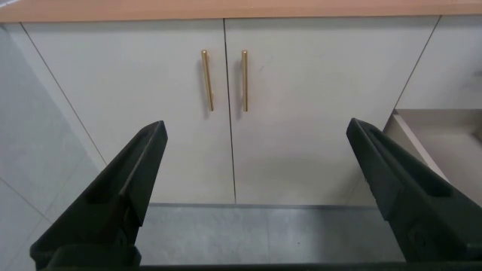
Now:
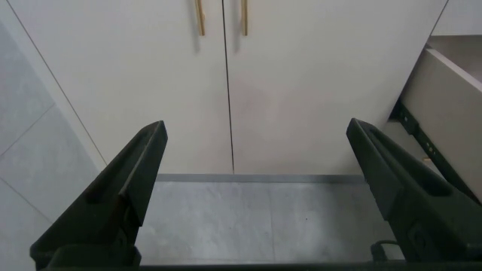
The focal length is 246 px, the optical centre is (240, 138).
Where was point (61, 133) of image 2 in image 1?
[90, 176]
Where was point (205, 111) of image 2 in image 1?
[212, 159]
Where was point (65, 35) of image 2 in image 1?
[100, 106]
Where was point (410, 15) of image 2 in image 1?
[377, 95]
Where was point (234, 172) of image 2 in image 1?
[236, 202]
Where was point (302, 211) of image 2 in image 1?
[295, 235]
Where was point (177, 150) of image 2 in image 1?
[187, 186]
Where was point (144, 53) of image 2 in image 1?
[163, 119]
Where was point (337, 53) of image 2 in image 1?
[321, 119]
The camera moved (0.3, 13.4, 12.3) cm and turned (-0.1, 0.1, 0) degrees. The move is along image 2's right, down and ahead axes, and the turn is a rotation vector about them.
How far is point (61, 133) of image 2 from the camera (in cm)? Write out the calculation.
Match in image 1: (90, 176)
Lens distortion: small
Corrected for the turn = (90, 176) rotated by (0.1, -0.1, 0) degrees = (89, 176)
Disparity in y = 176 - 133 = 43 px
Pixels from centre = 176 - 138 = 38 px
Depth = (focal length · move down - pixels from centre · move ahead) / disparity = (246 · 13.4 - 38 · 12.3) / 43 = (3296.4 - 467.4) / 43 = 2829 / 43 = 65.8 cm
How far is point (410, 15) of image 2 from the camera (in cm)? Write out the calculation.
Match in image 1: (377, 95)
Lens distortion: small
Corrected for the turn = (377, 95) rotated by (0.1, -0.1, 0) degrees = (376, 95)
Disparity in y = 95 - 15 = 80 px
Pixels from centre = 95 - 138 = -43 px
Depth = (focal length · move down - pixels from centre · move ahead) / disparity = (246 · 13.4 - (-43) · 12.3) / 80 = (3296.4 - (-528.9)) / 80 = 3825.3 / 80 = 47.8 cm
